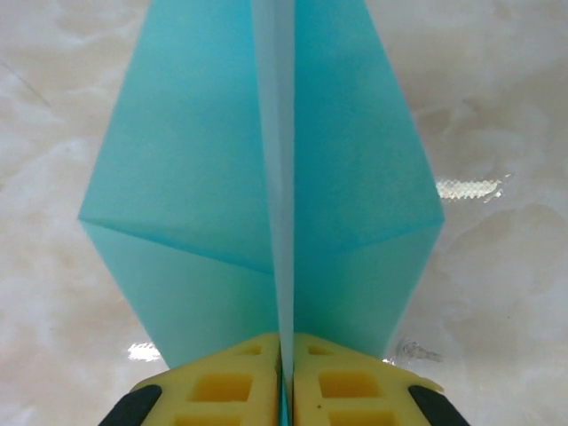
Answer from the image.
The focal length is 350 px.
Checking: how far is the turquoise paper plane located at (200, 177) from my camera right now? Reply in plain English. Close to 3.9 inches.
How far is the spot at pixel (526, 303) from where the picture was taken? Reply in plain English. 4.0 inches or so.
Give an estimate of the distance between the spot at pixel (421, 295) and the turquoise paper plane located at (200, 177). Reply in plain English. It's about 2.9 inches.
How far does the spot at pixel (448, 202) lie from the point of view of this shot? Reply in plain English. It's about 3.9 inches away.
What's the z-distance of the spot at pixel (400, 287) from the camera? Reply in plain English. It's 3.8 inches away.
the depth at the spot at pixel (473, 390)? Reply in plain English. Approximately 4.2 inches.
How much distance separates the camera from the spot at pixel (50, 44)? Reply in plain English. Maybe 3.9 inches.
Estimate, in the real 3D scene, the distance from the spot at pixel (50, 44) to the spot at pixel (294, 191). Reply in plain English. It comes to 3.2 inches.
